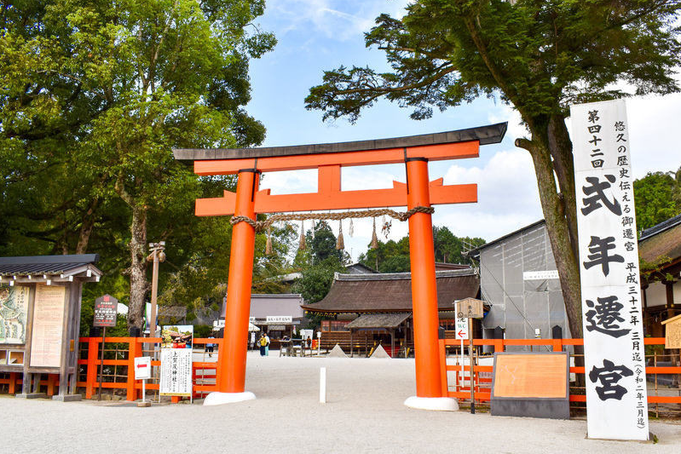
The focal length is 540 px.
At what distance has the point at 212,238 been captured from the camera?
15.0 m

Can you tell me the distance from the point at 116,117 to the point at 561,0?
33.0 ft

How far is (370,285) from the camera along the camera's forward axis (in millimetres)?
30090

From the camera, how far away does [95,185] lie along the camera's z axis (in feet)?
46.5

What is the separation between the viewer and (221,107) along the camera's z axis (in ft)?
57.1

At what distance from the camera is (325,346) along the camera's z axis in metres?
28.8

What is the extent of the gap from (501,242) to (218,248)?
593 inches

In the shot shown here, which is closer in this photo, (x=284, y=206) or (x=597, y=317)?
(x=597, y=317)

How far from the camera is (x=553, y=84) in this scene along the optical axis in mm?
8602

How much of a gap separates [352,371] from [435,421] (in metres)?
9.59

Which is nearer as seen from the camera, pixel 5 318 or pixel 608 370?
pixel 608 370

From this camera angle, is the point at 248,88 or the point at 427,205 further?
the point at 248,88

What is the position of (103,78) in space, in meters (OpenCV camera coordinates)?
(-5.74, -3.59, 13.11)

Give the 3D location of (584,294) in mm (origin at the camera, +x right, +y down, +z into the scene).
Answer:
(2855, 788, 6207)

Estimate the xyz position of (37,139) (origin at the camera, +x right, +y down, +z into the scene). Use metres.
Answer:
(-8.33, -2.41, 14.93)

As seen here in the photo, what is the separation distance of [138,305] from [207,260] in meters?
3.45

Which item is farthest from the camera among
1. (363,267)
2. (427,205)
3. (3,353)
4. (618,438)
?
(363,267)

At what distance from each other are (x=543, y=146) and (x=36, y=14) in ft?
45.9

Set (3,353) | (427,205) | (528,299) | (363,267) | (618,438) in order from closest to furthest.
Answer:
(618,438) < (427,205) < (3,353) < (528,299) < (363,267)

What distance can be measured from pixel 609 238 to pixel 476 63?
3.97 metres

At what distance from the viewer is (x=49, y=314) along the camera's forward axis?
9908 mm

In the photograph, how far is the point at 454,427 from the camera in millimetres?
6772

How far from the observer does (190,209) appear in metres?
15.6
